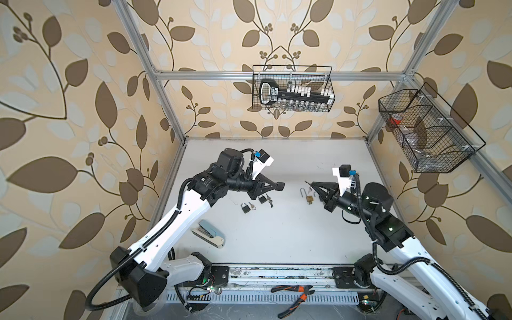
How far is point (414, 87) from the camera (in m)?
0.869
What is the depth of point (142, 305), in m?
0.404
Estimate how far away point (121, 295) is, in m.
0.722
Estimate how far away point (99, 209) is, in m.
0.655
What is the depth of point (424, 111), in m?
0.798
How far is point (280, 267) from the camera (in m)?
0.783
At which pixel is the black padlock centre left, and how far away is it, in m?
(246, 208), 0.935 m
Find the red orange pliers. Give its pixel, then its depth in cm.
(306, 289), 72.2 cm
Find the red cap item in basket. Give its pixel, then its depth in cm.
(396, 119), 89.3 cm
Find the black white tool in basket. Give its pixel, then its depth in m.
(269, 92), 0.858 m
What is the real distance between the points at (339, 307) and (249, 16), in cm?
113.1
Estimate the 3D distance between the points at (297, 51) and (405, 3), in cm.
41.9
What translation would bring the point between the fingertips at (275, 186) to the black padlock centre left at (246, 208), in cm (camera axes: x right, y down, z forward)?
-12.4, 14.3, 26.4
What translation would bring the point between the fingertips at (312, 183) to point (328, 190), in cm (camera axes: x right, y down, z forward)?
3.9, 1.5, -5.4
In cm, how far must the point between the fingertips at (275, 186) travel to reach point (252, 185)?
10.4
